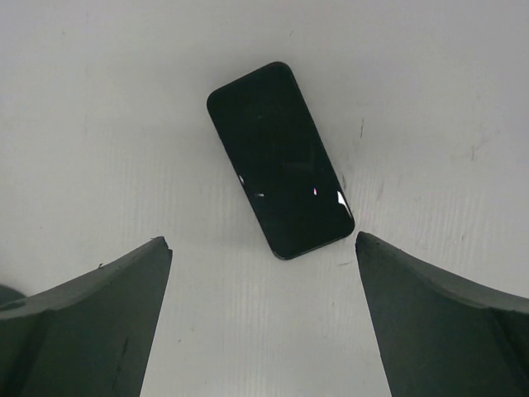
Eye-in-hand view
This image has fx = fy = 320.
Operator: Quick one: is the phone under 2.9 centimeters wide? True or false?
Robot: false
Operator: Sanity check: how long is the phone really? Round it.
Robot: roughly 14 centimeters
